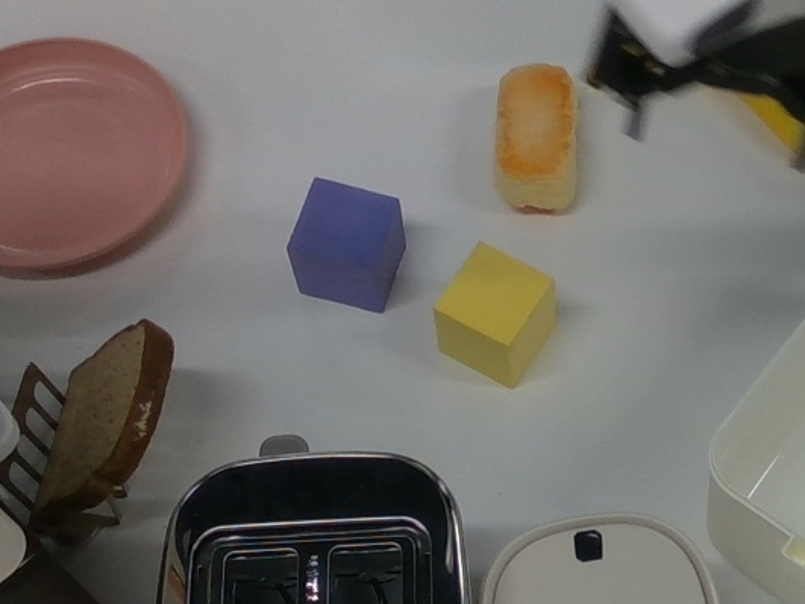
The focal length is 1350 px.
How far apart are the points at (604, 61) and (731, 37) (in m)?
0.092
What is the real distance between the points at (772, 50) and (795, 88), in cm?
6.0
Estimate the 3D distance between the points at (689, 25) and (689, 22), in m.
0.001
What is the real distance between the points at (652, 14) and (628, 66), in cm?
15.9
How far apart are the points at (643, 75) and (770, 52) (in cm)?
9.9
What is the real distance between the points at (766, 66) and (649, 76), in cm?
8.6
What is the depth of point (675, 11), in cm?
53.0
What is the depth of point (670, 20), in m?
0.530
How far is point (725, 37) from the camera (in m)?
0.599
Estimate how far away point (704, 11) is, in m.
0.528
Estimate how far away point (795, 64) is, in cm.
61.3
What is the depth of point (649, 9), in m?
0.533
